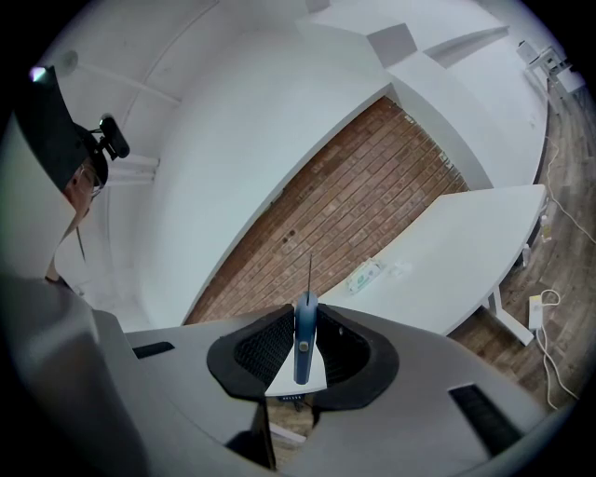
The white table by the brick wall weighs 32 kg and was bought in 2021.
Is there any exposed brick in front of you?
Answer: Yes, there is.
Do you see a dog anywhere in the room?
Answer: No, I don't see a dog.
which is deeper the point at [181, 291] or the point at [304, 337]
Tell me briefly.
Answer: The point at [181, 291] is the farther one.
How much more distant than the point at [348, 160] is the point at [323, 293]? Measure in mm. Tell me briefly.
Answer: by 161 millimetres
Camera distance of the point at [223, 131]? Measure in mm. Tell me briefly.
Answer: Maybe 749 millimetres.
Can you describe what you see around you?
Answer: I'm in a room with white walls, a section of exposed brick and a wood-look floor, with white tables nearby. A blue object with a thin, dark pointed end is at my gripper, and a person wearing glasses is partly visible on the left.
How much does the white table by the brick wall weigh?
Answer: It weighs 32 kg.
